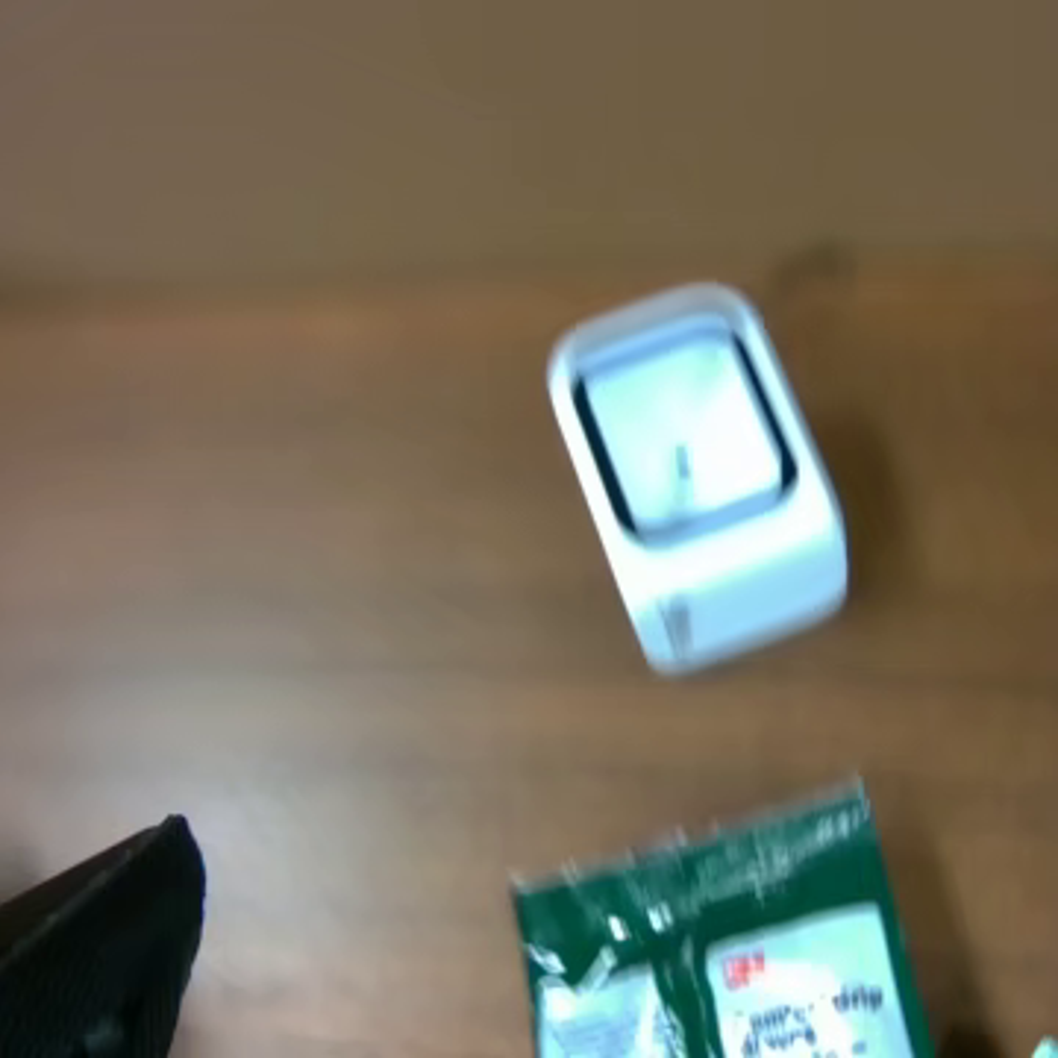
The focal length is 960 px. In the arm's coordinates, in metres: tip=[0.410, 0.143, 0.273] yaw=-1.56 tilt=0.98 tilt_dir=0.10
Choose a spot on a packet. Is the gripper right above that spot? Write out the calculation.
Packet: at (712, 944)
Where the gripper would land: (761, 1030)
Error right in the image ≈ -0.016 m
Error up in the image ≈ 0.026 m
Image right, in the arm's axes = (cos(yaw), sin(yaw)) = (cos(-1.56), sin(-1.56)) = (0.011, -1.000)
Image up, in the arm's axes = (-sin(yaw), cos(yaw)) = (1.000, 0.011)
Move = error right · image right + error up · image up = -0.016 · (0.011, -1.000) + 0.026 · (1.000, 0.011) = (0.026, 0.016) m
New position = tip + move = (0.410, 0.143) + (0.026, 0.016) = (0.436, 0.159) m
Distance to move = √(0.026² + 0.016²) = 0.031 m
Lined up (within 0.02 m)? 0.031 ≥ 0.02, so no
